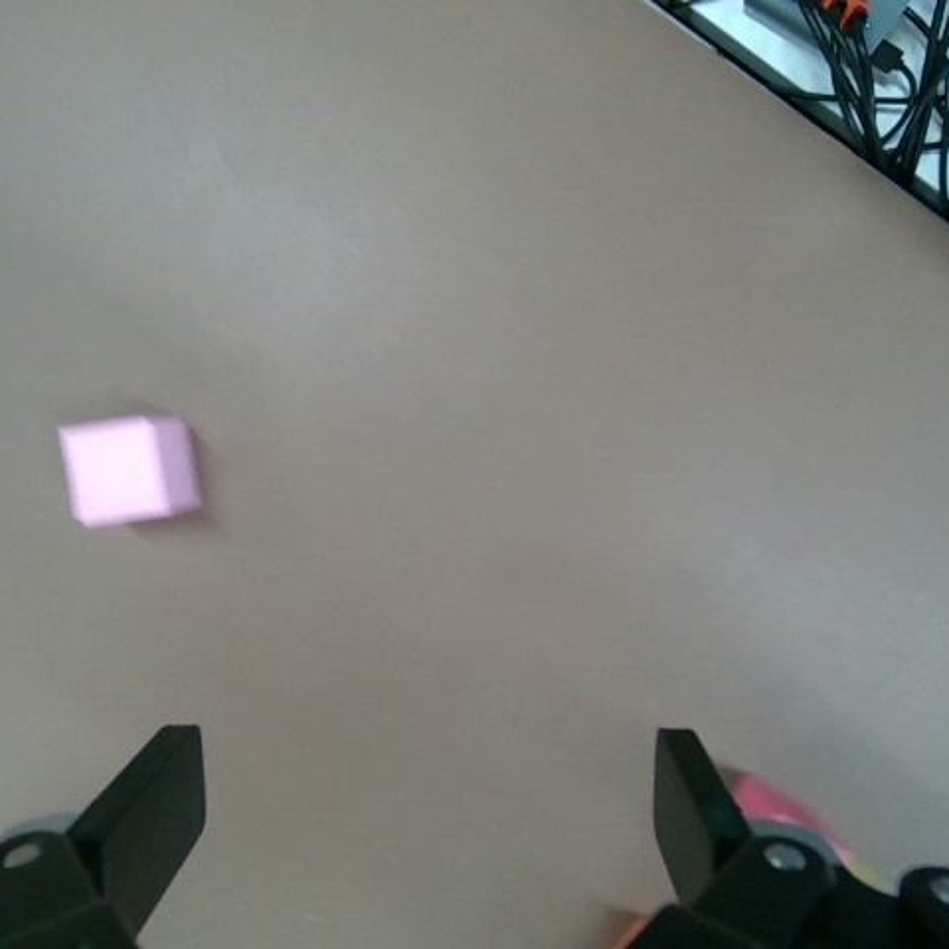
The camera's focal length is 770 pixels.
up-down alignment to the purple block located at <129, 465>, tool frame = up by 4.4 centimeters
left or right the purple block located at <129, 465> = left
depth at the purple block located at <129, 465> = 50.3 centimeters
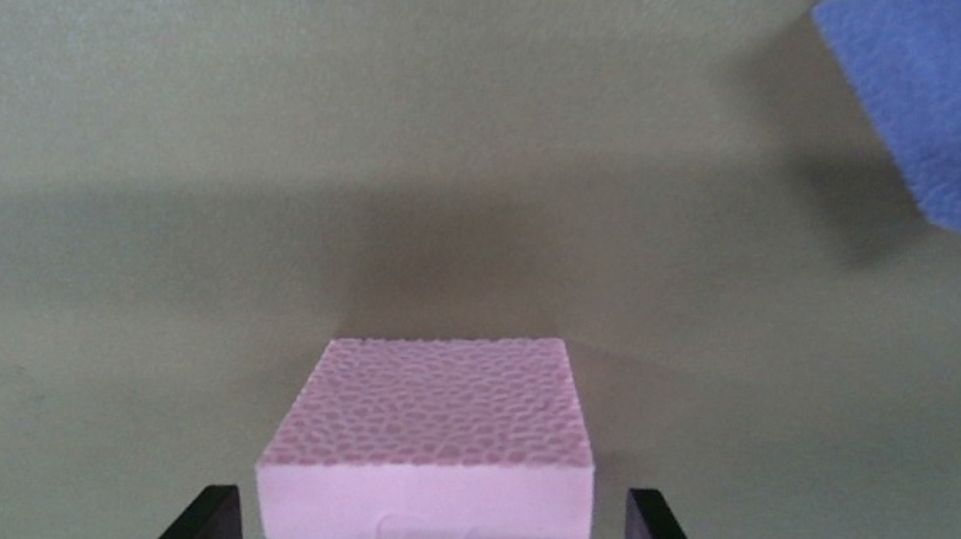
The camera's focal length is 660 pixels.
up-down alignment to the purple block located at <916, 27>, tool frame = up by 11.0 centimeters
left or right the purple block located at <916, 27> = right
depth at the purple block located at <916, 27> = 11.4 centimeters
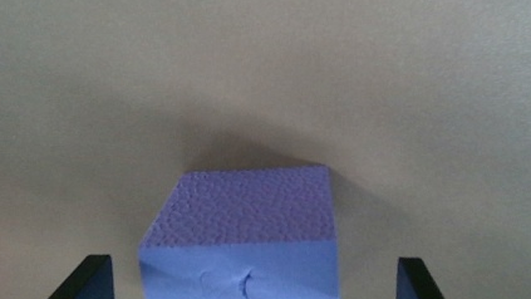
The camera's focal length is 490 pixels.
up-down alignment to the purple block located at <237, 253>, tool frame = up by 1.9 centimeters
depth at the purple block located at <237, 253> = 14.4 centimeters
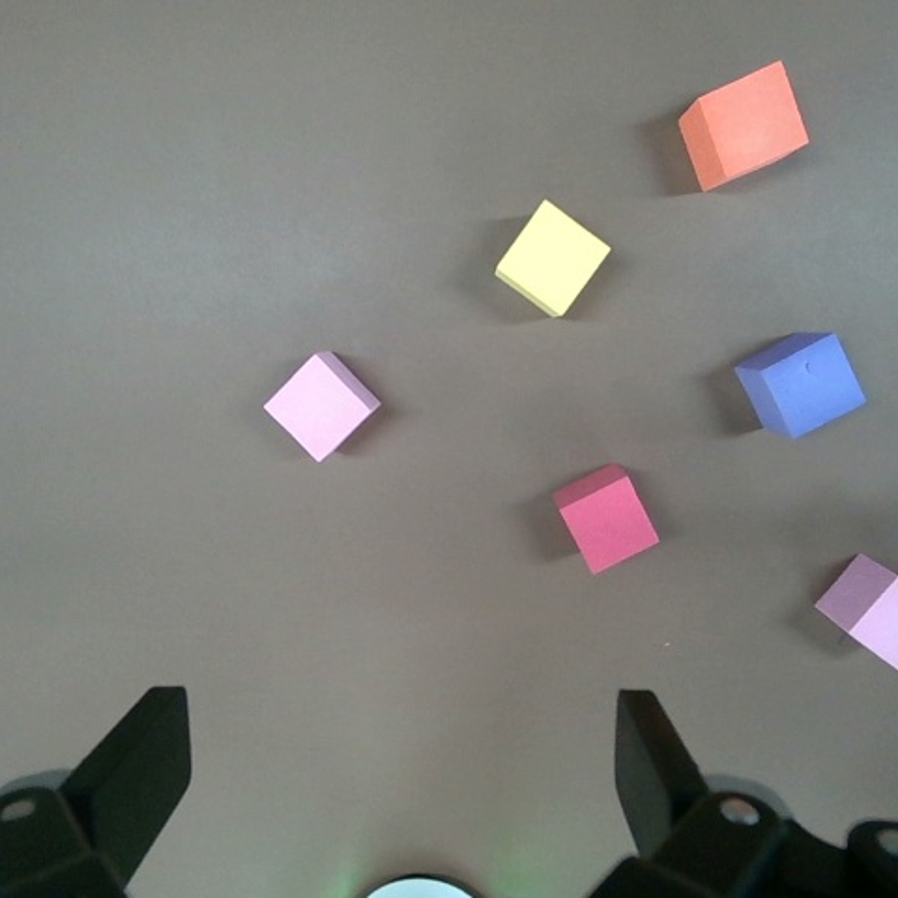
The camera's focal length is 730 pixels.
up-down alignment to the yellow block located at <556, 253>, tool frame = up by 17.8 centimeters
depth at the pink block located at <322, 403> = 56.5 centimeters
